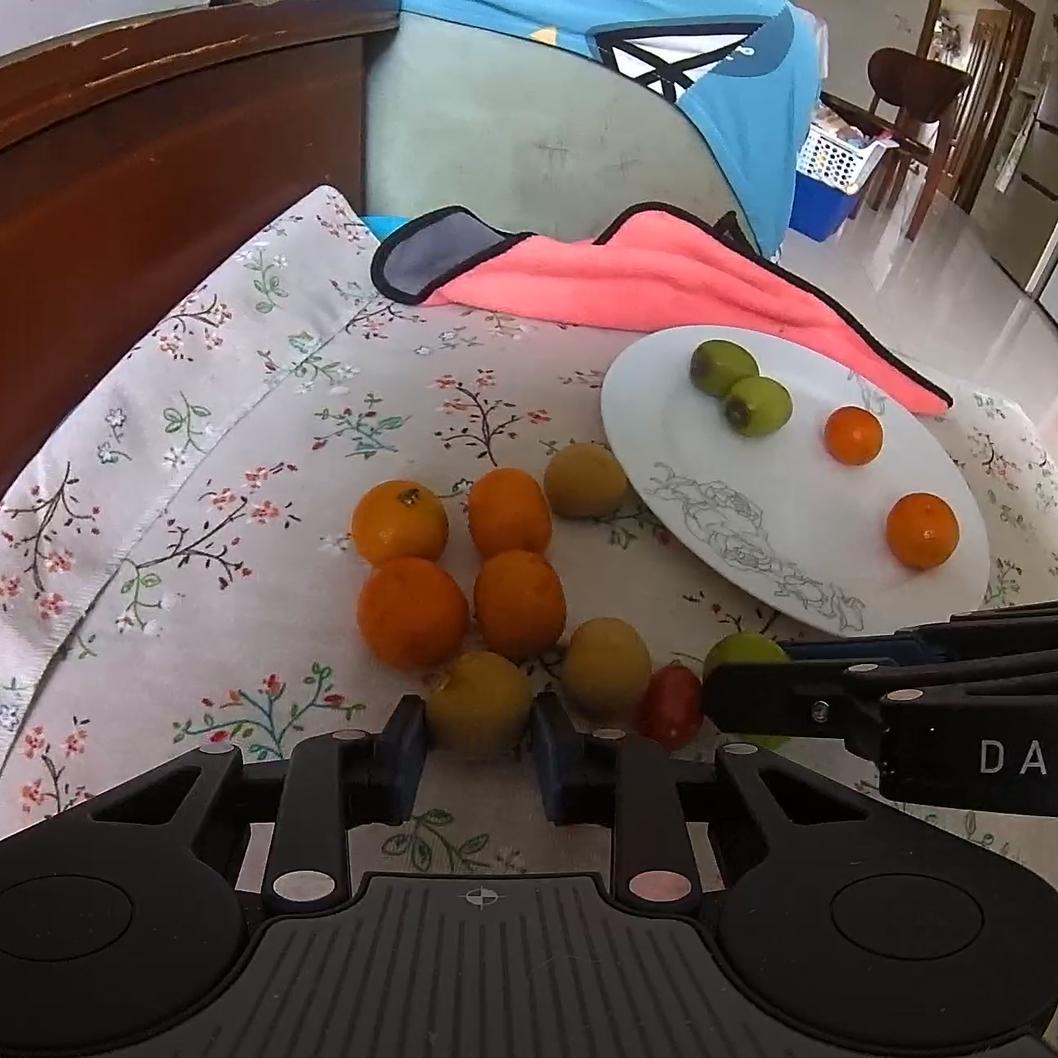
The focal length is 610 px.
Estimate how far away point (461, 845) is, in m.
0.15
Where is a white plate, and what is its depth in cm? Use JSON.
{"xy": [788, 523], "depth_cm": 22.8}
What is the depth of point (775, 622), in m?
0.20
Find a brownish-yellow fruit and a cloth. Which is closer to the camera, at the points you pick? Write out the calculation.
Brownish-yellow fruit: pixel (584, 483), depth: about 21.2 cm
Cloth: pixel (155, 592), depth: about 19.2 cm
Depths: 19.2 < 21.2
Answer: cloth
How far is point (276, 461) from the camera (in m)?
0.23
